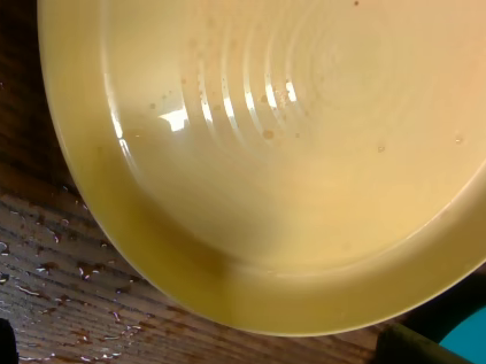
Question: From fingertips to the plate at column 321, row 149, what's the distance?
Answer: Around 84 mm, I'd say.

